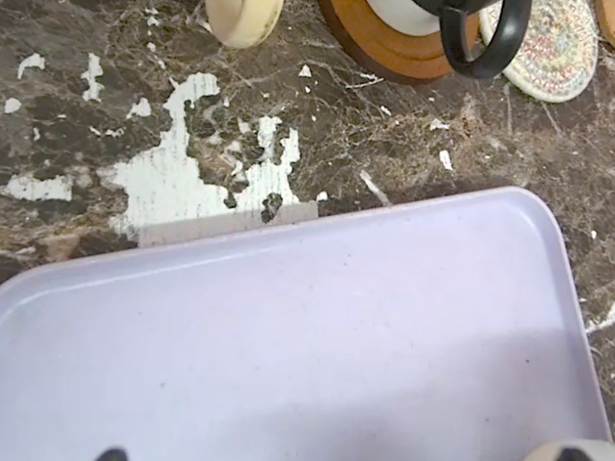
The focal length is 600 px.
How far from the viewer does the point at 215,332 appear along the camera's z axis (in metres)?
0.270

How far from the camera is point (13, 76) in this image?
0.820ft

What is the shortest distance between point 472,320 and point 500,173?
87 mm

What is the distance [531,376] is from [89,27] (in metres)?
0.284

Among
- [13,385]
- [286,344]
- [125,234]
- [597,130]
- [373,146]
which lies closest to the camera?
[13,385]

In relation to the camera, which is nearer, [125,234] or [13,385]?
[13,385]

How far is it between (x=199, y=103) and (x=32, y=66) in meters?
0.072

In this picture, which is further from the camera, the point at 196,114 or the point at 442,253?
the point at 442,253

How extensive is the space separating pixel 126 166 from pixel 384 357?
0.149 metres

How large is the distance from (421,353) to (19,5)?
24.1 centimetres

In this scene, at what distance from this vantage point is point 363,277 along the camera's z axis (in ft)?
1.002

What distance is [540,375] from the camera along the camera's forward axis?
0.345 m

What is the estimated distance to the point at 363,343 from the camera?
0.300 meters

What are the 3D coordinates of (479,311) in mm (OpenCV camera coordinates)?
(94, 39, 333)

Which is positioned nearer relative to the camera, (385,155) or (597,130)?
(385,155)

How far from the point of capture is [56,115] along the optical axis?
25.6cm

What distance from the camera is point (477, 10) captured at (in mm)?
287

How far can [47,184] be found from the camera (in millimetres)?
252

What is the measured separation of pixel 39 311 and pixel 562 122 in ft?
1.066

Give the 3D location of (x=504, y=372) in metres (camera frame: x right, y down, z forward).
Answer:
(0.107, 0.070, 0.335)

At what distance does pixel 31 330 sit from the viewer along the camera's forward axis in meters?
0.240

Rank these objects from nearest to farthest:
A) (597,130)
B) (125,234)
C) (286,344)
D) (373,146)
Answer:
(125,234) < (286,344) < (373,146) < (597,130)

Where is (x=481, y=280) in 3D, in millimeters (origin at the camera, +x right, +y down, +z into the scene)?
(97, 24, 337)
